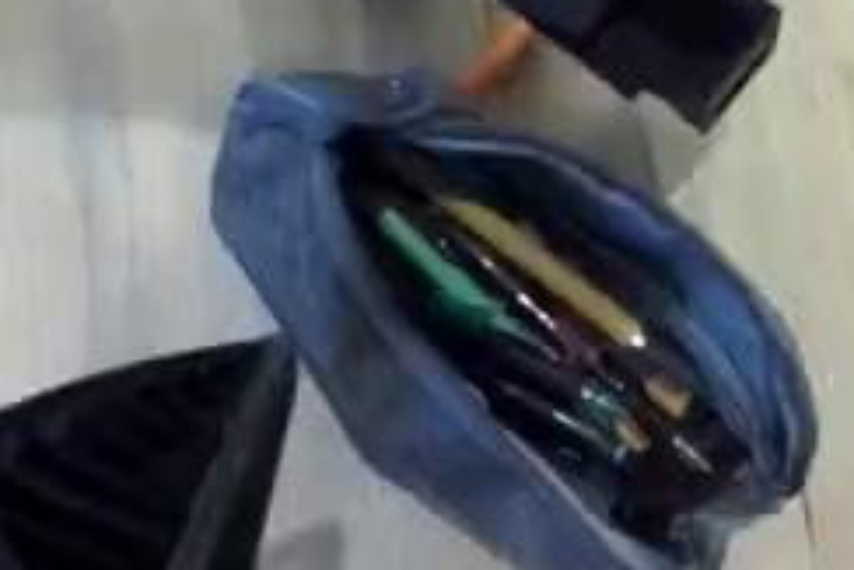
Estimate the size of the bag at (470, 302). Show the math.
Real span ≈ 22.6 cm
Opposite edges: (225, 131), (769, 512)
Span in pixels = sqrt((769 - 225)^2 + (512 - 131)^2) = 664 px
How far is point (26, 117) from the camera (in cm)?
46.1
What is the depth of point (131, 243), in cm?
45.8
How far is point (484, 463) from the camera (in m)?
0.391
